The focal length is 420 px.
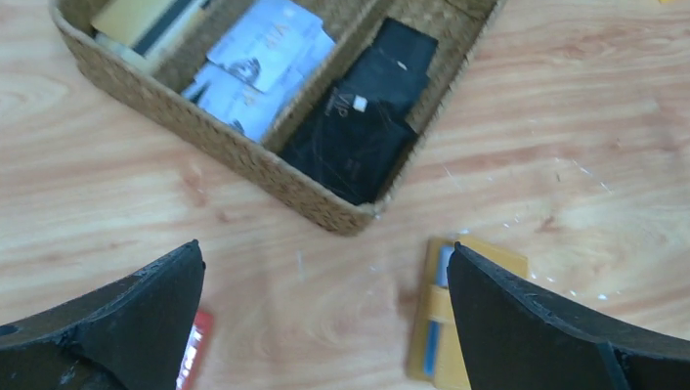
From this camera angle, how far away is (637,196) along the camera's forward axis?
38.0cm

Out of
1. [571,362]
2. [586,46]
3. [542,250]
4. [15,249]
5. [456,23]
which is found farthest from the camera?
[586,46]

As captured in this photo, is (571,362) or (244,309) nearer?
(571,362)

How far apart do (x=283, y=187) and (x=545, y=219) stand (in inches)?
8.72

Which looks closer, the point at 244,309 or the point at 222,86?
the point at 244,309

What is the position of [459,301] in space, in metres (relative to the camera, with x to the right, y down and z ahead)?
(0.036, 0.034, 0.135)

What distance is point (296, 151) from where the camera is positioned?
1.040 ft

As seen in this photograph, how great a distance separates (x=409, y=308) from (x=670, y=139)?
30.9 centimetres

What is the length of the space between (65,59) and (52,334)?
12.81 inches

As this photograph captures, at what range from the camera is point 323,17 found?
371 millimetres

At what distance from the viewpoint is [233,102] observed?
0.308 m

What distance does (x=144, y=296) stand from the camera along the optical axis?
3.83 inches

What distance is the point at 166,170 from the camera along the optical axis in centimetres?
30.7

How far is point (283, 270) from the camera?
0.989 feet

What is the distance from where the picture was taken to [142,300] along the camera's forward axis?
0.096 metres

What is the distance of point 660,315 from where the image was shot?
1.144ft

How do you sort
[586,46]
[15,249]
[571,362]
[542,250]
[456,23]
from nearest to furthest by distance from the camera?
1. [571,362]
2. [15,249]
3. [542,250]
4. [456,23]
5. [586,46]

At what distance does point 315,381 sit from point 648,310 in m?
0.277

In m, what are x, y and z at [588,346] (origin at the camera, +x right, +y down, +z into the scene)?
(0.041, 0.025, 0.071)

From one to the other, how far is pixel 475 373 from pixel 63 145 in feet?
1.025

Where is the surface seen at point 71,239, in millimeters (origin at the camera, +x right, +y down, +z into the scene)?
(-187, 31, 280)

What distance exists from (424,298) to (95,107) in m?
0.285

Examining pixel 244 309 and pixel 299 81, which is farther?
pixel 299 81
